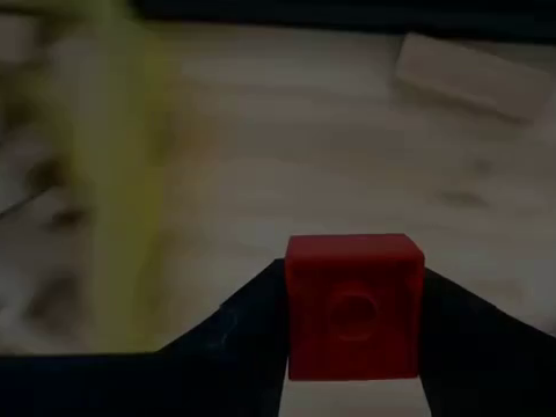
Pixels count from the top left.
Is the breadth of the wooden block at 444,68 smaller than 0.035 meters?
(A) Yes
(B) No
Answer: (A)
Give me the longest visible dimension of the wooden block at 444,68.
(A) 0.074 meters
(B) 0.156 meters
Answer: (A)
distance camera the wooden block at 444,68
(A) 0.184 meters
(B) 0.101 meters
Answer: (A)
